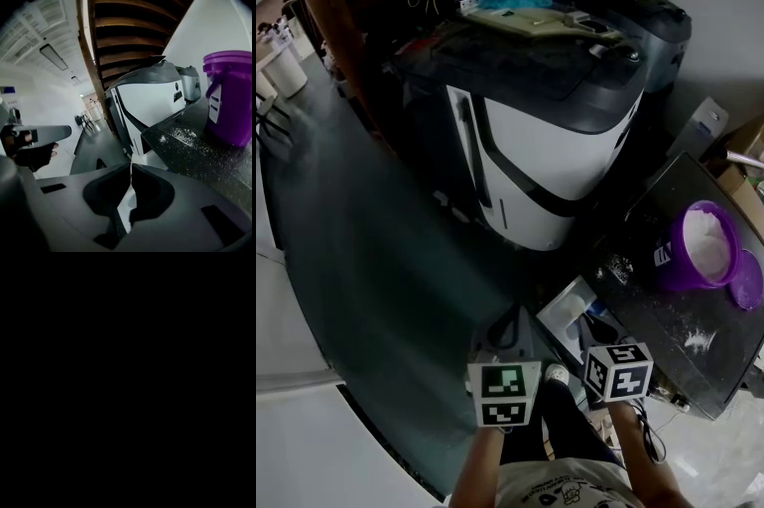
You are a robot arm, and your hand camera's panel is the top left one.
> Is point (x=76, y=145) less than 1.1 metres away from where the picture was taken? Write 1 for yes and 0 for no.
0
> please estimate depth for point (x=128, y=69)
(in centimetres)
Roughly 124.1 centimetres.
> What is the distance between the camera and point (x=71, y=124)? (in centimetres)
Roughly 227.3 centimetres from the viewpoint.
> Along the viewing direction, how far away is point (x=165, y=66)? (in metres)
Depth: 0.319 metres.
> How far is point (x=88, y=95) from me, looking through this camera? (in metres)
4.432 metres, roughly.
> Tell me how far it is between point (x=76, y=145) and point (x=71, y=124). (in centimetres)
Estimated: 80.5 centimetres.
